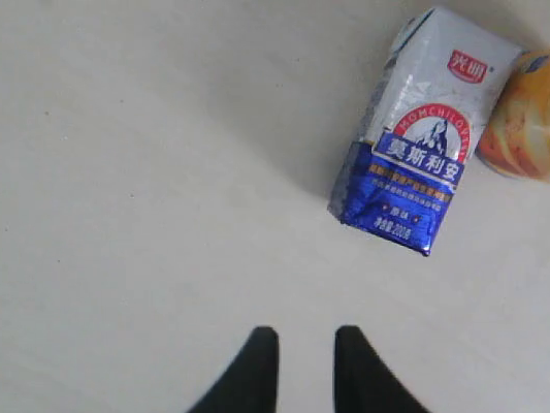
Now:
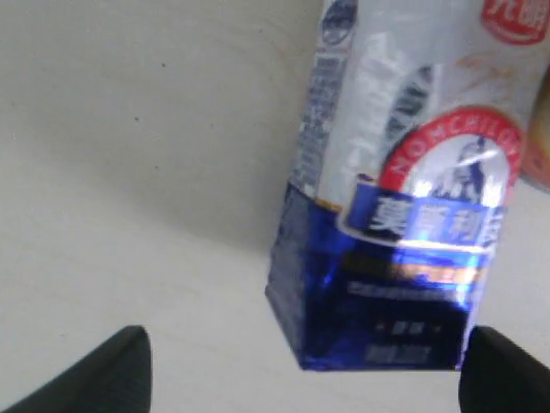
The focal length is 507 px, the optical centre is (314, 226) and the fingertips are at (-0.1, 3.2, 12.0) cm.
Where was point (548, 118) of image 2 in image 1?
[499, 118]
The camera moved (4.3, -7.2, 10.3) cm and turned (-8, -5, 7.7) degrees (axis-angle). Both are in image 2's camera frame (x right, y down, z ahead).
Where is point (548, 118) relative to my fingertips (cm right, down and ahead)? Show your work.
Same point in image 1: (499, 118)
Lens distortion: small
With the camera's turn undone = (499, 118) rotated by (8, 5, -7.7) degrees = (538, 6)
Parallax in y = 6 − 118 = -112 px
Pixels from centre = 6 − 226 = -220 px
Depth = (focal length × move down − pixels from centre × move ahead) ÷ parallax = (507 × (-7.2) − (-220) × 10.3) ÷ (-112) = (-3650.4 − (-2266)) ÷ (-112) = -1384.4 ÷ (-112) = 12.4 cm
Right of the camera = (x − centre x) × depth ÷ focal length = (548 − 314) × 12.4 ÷ 507 = 5.7 cm
Down from the camera = (y − centre y) × depth ÷ focal length = (118 − 226) × 12.4 ÷ 507 = -2.6 cm
Offset = (right, down, depth) − fingertips = (5.7, -2.6, 12.4) − (-0.1, 3.2, 12.0) = (5.8, -5.8, 0.4) cm
Between the fingers? no
